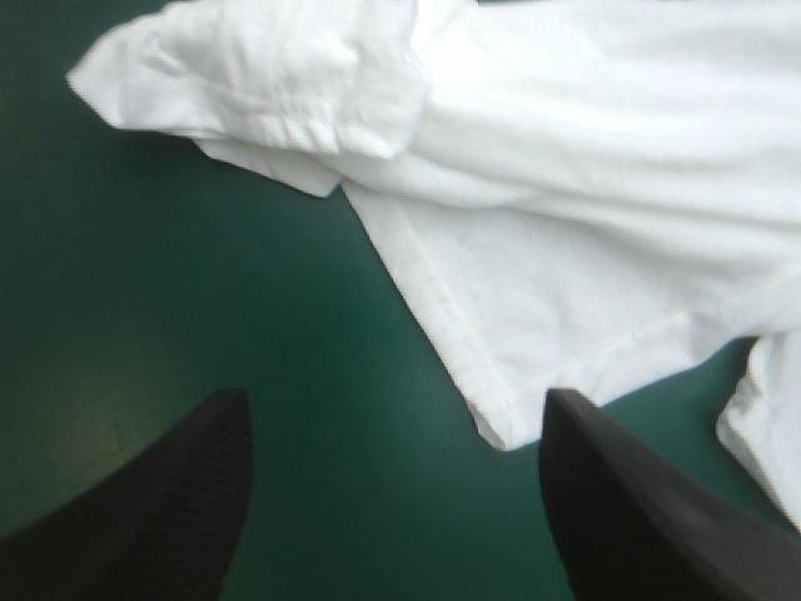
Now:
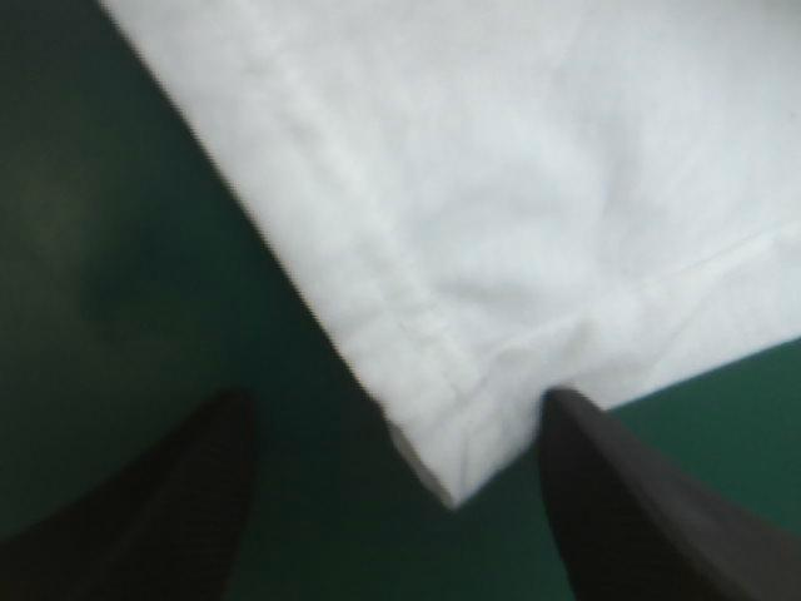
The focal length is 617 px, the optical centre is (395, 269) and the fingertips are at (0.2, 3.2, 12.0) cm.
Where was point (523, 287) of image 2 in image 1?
[531, 358]
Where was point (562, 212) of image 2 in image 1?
[543, 328]
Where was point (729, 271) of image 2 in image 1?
[616, 351]
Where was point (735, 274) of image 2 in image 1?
[619, 352]
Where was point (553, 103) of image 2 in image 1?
[534, 288]
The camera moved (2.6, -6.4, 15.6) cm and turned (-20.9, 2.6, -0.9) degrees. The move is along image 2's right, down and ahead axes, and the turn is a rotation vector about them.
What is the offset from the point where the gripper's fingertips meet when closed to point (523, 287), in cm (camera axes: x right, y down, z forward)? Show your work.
Same point in image 1: (531, 358)
Lens distortion: small
Without the rotation = (531, 358) rotated by (20.9, -2.6, 0.9) degrees = (504, 132)
Parallax in y = 132 - 287 = -155 px
Pixels from centre = 132 - 269 = -137 px
Depth = (focal length × move down - pixels from centre × move ahead) / parallax = (617 × (-6.4) - (-137) × 15.6) / (-155) = (-3948.8 - (-2137.2)) / (-155) = -1811.6 / (-155) = 11.7 cm
Right of the camera = (x - centre x) × depth / focal length = (523 - 395) × 11.7 / 617 = 2.4 cm
Down from the camera = (y - centre y) × depth / focal length = (287 - 269) × 11.7 / 617 = 0.3 cm
Offset = (right, down, depth) - fingertips = (2.4, 0.3, 11.7) - (0.2, 3.2, 12.0) = (2.2, -2.9, -0.3) cm
Would closing now pinch that exact spot? no
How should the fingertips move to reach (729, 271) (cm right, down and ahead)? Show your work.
Same point in image 1: (616, 351)
Lens distortion: small
Without the rotation = (616, 351) rotated by (20.9, -2.6, 0.9) degrees = (589, 127)
Parallax in y = 127 - 271 = -144 px
Pixels from centre = 127 - 269 = -142 px
Depth = (focal length × move down - pixels from centre × move ahead) / parallax = (617 × (-6.4) - (-142) × 15.6) / (-144) = (-3948.8 - (-2215.2)) / (-144) = -1733.6 / (-144) = 12.0 cm
Right of the camera = (x - centre x) × depth / focal length = (729 - 395) × 12.0 / 617 = 6.5 cm
Down from the camera = (y - centre y) × depth / focal length = (271 - 269) × 12.0 / 617 = 0.0 cm
Offset = (right, down, depth) - fingertips = (6.5, 0.0, 12.0) - (0.2, 3.2, 12.0) = (6.3, -3.2, 0.0) cm
Would closing now pinch that exact spot? no
